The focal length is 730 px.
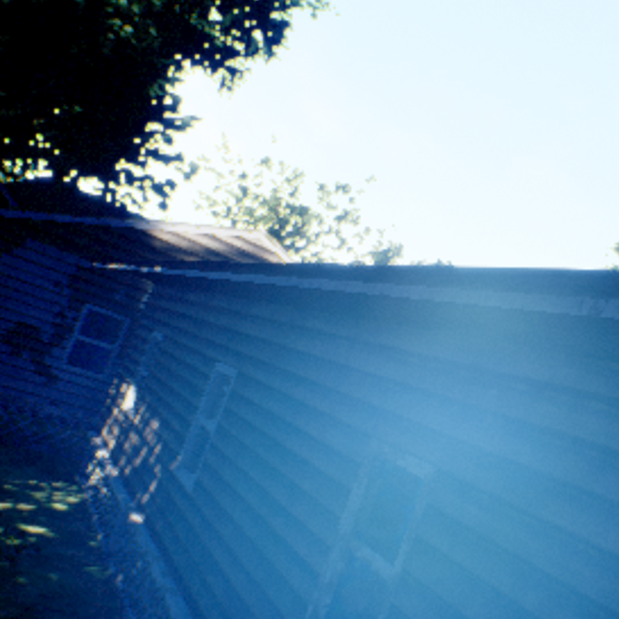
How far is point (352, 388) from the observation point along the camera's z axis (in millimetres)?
6378

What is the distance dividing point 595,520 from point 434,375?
203 centimetres

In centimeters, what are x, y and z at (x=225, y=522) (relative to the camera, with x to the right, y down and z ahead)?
(-83, 228, 793)

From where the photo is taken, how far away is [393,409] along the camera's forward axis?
560 centimetres

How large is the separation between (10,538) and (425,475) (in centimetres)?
895

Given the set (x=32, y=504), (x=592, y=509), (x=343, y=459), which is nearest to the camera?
(x=592, y=509)

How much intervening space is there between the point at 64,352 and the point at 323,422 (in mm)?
12966

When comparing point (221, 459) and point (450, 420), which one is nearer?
point (450, 420)

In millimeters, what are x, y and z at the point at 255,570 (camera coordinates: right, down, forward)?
(-461, 2418, 6807)

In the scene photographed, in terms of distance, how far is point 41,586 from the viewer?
10.4 m

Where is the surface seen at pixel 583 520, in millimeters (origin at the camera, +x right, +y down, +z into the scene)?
(1382, 1074, 3417)

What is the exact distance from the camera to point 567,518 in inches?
139

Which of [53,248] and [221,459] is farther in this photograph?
[53,248]

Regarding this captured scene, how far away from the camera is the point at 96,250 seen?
1848 cm

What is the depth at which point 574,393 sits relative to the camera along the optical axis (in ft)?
12.5

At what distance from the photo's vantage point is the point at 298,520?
6.38 m

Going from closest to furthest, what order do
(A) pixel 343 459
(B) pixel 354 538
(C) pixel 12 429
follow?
(B) pixel 354 538 < (A) pixel 343 459 < (C) pixel 12 429

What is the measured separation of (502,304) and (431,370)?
2717 mm

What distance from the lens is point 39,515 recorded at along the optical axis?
13.5m

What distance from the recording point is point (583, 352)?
373 centimetres

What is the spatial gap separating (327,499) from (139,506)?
600cm

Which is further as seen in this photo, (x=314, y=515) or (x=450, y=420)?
(x=314, y=515)

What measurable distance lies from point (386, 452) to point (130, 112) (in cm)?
3060
